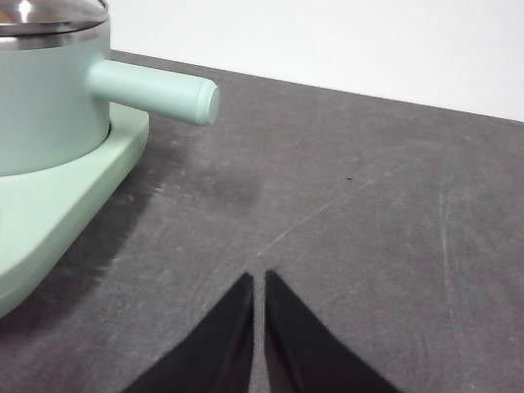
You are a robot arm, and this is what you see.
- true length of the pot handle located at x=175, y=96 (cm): 9
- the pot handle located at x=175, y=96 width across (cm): 3
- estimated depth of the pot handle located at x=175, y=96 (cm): 28
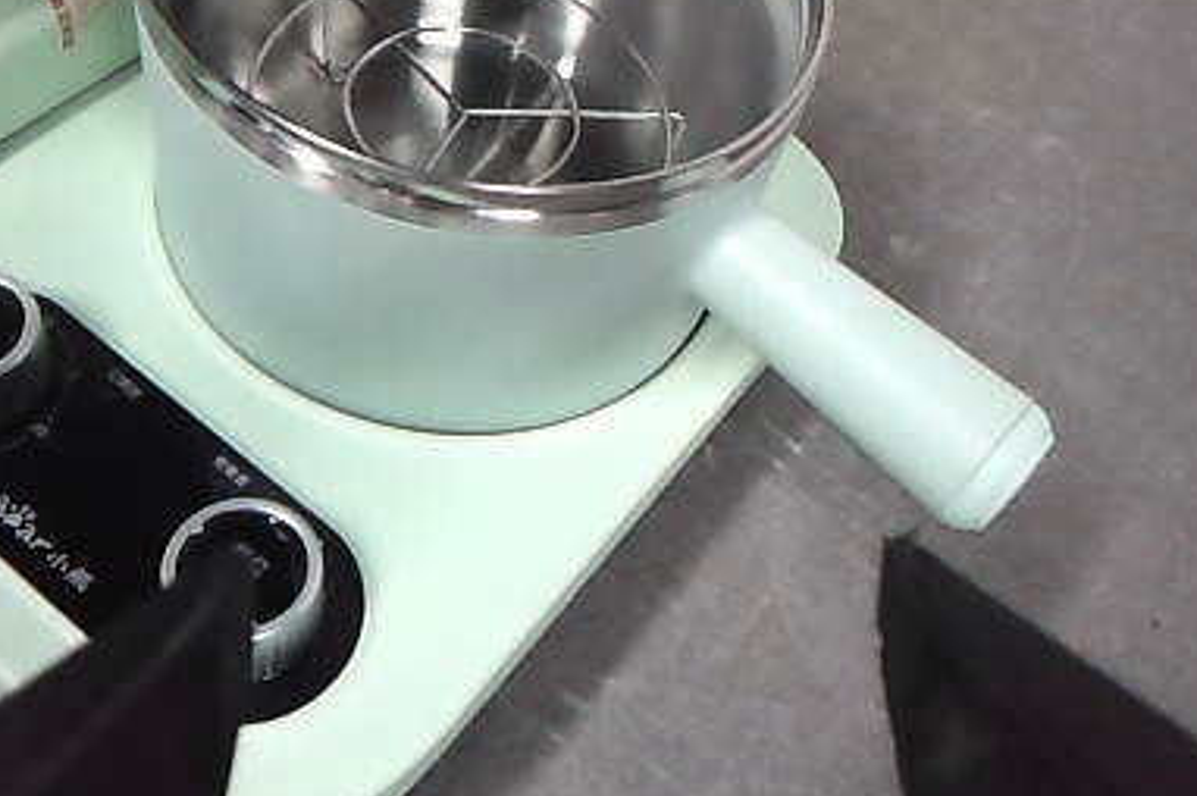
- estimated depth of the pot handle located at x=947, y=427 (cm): 29
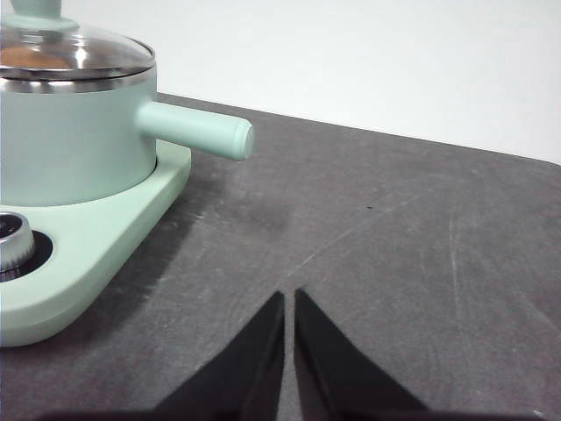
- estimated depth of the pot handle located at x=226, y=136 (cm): 28
